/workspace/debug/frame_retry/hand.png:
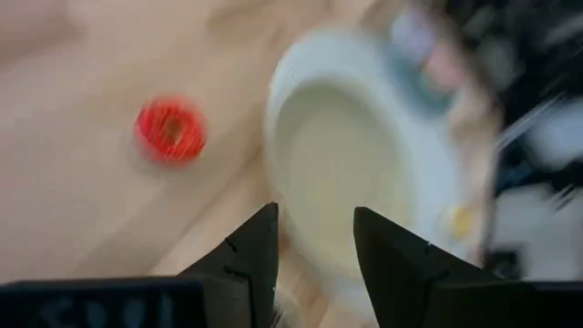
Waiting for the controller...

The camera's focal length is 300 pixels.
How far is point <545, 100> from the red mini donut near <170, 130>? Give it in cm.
Roughly 86.2 cm.
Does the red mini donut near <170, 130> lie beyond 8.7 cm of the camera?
Yes.
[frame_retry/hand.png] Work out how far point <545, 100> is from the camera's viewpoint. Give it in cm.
Roughly 70.0 cm.
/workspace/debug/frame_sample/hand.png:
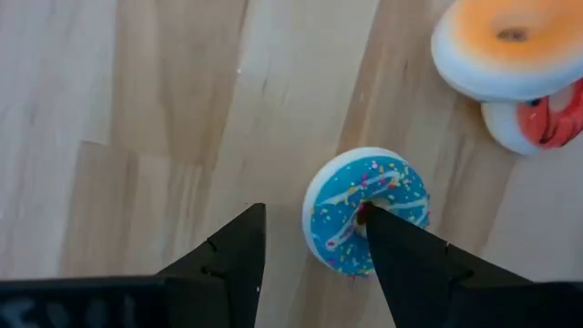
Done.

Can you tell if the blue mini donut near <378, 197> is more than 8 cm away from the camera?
Yes.
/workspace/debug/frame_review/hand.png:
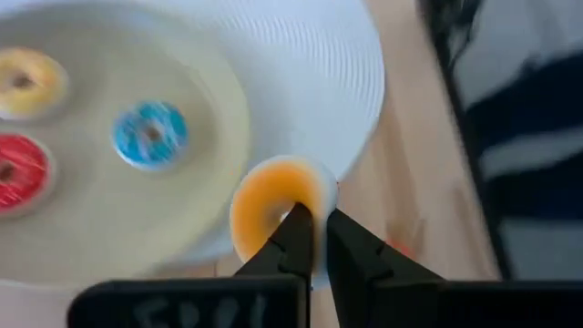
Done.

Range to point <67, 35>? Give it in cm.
Roughly 21.4 cm.
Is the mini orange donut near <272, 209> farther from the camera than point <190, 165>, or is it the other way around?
Point <190, 165>.
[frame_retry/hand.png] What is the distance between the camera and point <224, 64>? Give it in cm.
Roughly 23.3 cm.
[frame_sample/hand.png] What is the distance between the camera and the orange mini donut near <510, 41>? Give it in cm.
Roughly 9.9 cm.
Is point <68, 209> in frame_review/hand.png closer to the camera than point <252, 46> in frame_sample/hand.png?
No.
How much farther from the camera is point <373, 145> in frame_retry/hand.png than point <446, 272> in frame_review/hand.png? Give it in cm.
5.9 cm.
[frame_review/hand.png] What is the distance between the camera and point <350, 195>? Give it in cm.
Roughly 24.2 cm.
